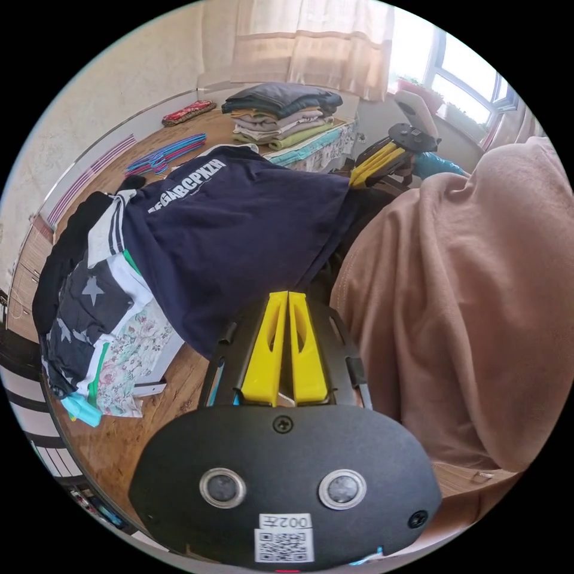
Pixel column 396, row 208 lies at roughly 16.1 centimetres from the camera.
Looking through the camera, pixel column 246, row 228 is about 29.8 centimetres away.
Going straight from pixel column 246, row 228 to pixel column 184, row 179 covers 40.9 centimetres.
